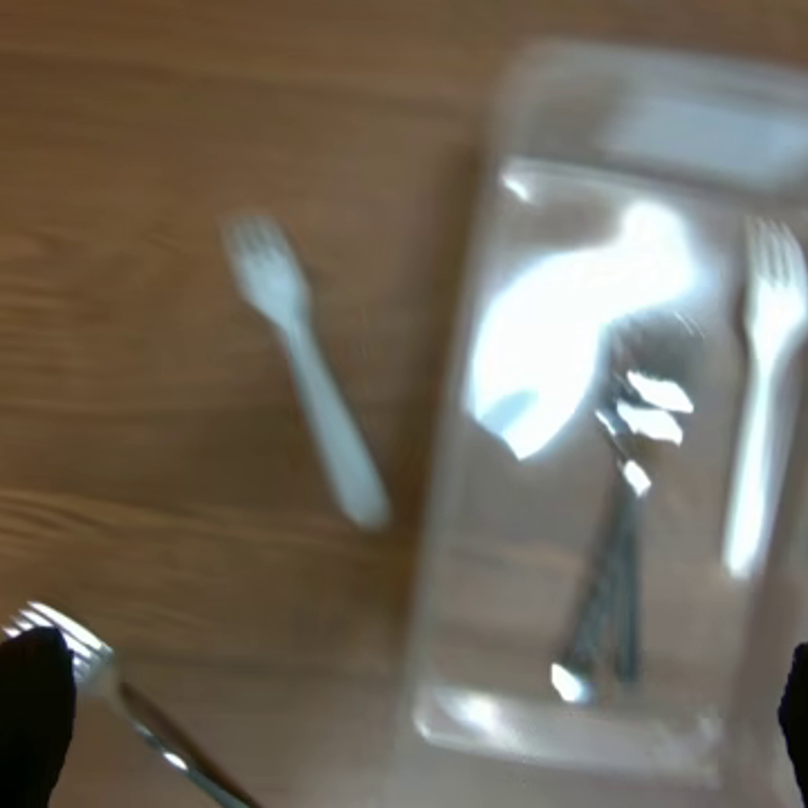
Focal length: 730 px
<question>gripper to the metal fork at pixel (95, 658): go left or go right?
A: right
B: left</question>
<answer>B: left</answer>
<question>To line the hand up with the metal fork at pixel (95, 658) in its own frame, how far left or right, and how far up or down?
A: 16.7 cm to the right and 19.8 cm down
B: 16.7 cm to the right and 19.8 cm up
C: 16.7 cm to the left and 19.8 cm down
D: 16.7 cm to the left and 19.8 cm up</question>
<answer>C: 16.7 cm to the left and 19.8 cm down</answer>
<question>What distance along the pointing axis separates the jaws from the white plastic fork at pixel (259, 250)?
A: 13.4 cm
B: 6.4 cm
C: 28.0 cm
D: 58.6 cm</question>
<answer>C: 28.0 cm</answer>
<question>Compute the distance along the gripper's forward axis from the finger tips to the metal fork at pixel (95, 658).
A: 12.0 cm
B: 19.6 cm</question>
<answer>B: 19.6 cm</answer>
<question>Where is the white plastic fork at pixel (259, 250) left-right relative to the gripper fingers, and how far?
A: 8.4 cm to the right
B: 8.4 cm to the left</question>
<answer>B: 8.4 cm to the left</answer>
